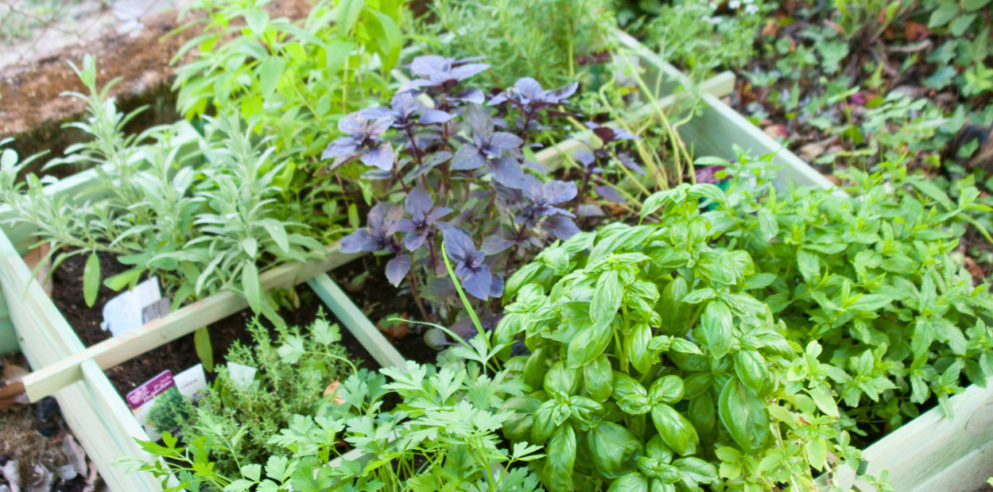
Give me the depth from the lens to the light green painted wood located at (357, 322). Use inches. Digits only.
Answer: 42.5
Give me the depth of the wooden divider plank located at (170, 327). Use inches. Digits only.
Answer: 41.4
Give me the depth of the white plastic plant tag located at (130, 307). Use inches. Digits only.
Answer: 43.5
